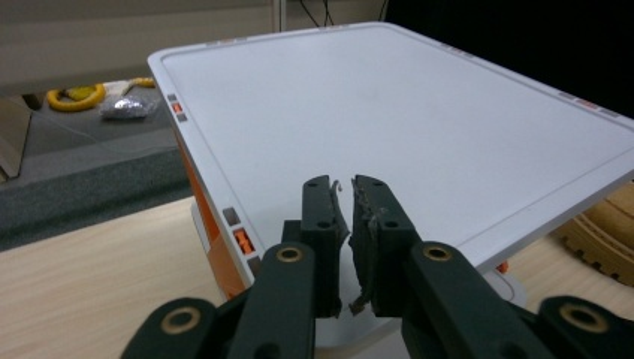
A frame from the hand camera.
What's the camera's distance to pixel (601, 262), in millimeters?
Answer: 311 mm, roughly.
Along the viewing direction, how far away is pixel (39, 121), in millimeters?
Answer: About 1596 mm from the camera.
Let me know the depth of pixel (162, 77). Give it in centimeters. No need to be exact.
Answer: Pixel (162, 77) sits about 22 cm away.
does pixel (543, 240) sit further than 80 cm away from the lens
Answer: No.
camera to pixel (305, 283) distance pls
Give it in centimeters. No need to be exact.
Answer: Pixel (305, 283) sits about 6 cm away.
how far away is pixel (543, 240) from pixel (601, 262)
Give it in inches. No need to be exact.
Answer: roughly 2 in
